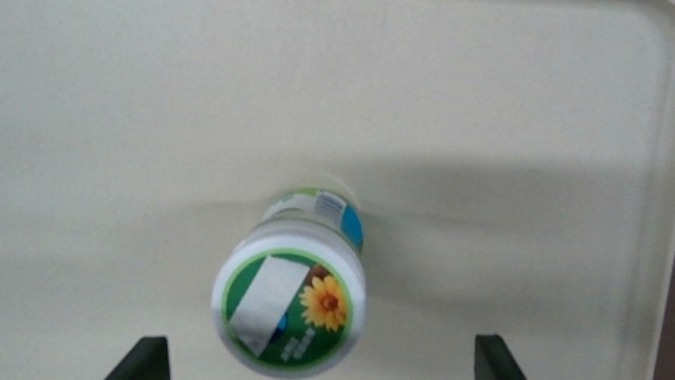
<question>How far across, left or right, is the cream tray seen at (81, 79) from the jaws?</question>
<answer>Left 4.9 in.</answer>
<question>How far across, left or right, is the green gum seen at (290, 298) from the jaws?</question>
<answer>Left 0.5 in.</answer>
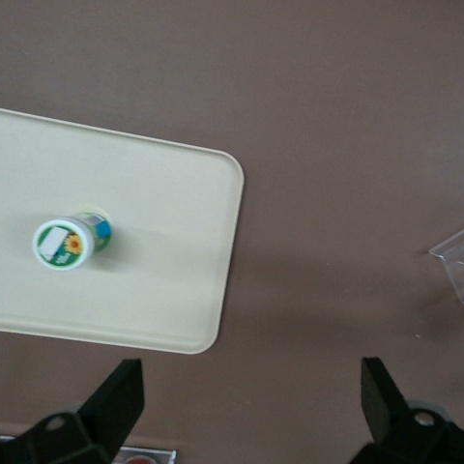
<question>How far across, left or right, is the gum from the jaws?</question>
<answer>Left 8.1 in.</answer>
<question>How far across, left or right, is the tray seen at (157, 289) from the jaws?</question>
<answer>Left 5.8 in.</answer>
